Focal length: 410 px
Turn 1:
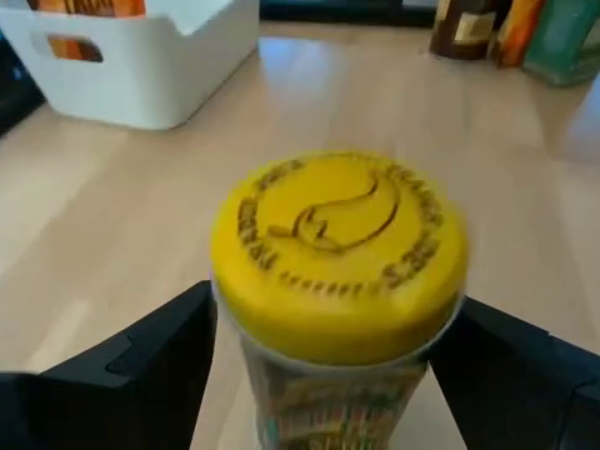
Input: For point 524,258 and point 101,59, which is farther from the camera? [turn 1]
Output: point 101,59
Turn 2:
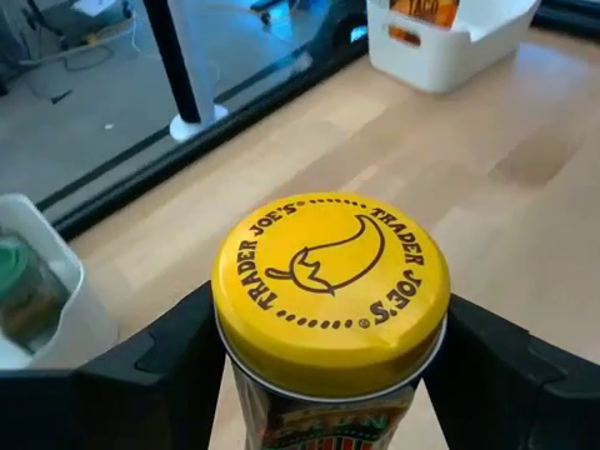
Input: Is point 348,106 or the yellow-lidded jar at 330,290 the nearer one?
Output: yellow-lidded jar at 330,290
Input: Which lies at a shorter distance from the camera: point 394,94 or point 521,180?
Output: point 521,180
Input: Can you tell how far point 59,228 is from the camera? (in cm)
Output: 37.8
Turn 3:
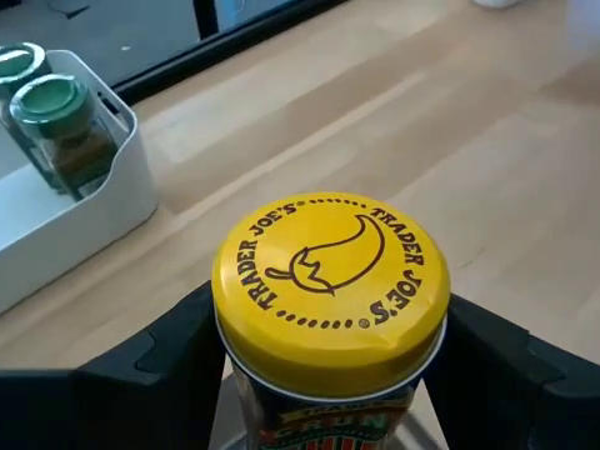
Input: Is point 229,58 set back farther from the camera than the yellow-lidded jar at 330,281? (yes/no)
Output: Yes.
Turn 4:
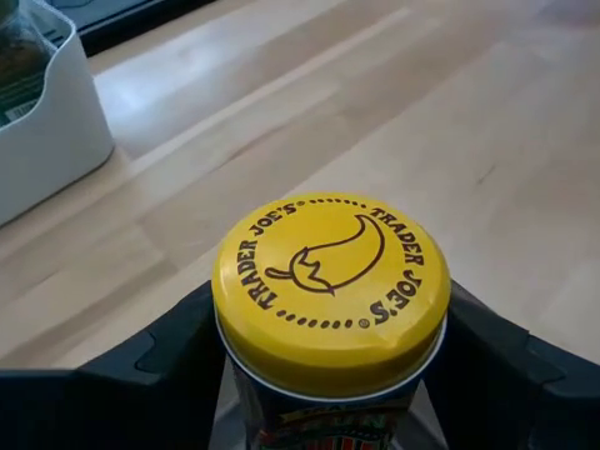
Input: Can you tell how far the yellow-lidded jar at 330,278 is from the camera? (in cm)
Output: 8.2
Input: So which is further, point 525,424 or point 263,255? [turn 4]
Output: point 263,255
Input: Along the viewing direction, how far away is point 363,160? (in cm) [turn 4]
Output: 27.0
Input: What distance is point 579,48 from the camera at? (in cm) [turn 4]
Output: 35.6
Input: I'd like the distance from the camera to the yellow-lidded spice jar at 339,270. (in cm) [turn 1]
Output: 6.6
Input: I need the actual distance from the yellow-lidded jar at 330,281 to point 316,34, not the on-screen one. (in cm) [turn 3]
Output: 45.0
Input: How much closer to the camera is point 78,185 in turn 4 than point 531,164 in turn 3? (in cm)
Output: 10.8
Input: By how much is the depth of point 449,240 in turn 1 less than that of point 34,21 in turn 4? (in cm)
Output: 15.8
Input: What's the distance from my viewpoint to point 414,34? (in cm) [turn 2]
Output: 47.3
